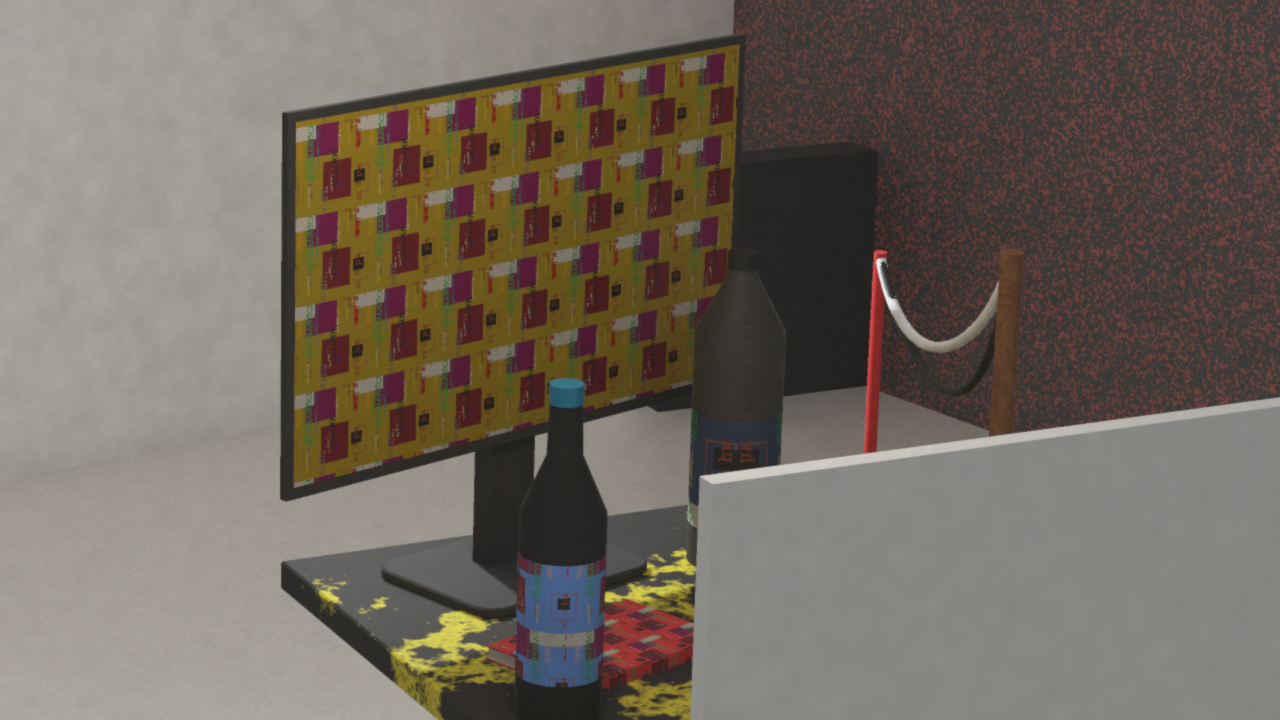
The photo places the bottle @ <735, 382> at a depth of 354 cm.
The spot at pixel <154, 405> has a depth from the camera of 626 cm.
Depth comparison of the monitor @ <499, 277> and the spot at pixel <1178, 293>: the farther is the spot at pixel <1178, 293>.
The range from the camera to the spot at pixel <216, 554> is 579 cm.
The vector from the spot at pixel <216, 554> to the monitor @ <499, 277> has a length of 242 cm.
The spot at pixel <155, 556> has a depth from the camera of 578 cm.
